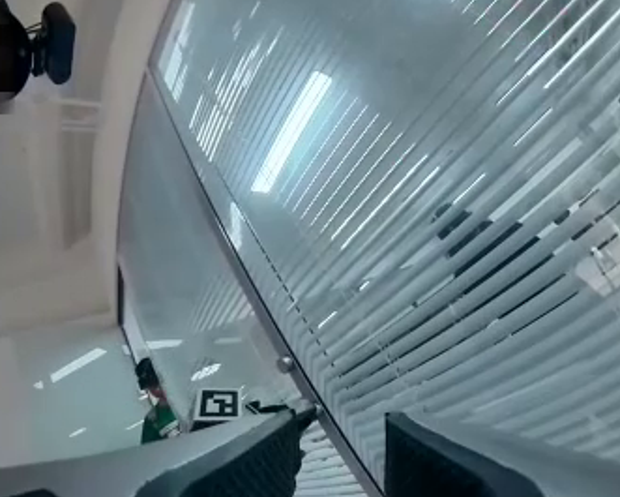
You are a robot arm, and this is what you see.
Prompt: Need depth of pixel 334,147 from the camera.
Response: 39.6 centimeters or so.

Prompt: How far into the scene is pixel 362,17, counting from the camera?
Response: Close to 33.8 centimeters.

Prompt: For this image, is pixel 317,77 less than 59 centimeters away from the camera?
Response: Yes.

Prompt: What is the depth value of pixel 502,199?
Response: The depth is 25.5 centimeters.

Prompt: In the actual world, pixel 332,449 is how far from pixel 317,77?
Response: Roughly 61.5 centimeters in a straight line.

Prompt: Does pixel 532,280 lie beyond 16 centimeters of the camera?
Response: Yes.

